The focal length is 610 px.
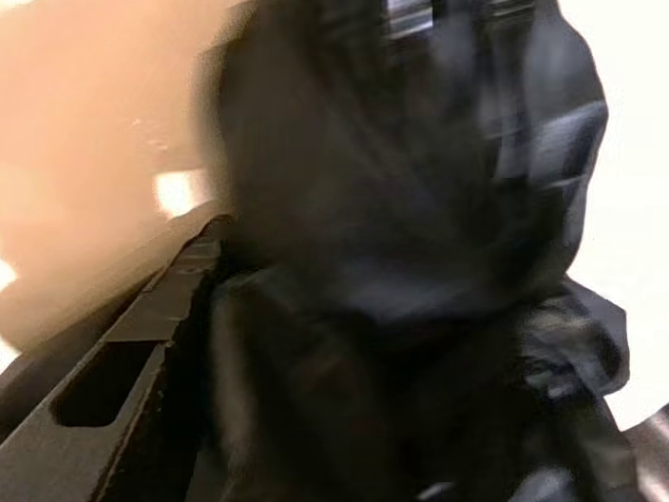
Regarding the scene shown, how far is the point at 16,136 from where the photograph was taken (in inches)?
4.61

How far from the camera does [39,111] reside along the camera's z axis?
116 mm

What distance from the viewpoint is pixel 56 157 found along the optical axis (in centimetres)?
12.2

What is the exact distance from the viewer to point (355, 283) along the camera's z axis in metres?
0.088

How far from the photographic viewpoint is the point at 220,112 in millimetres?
89
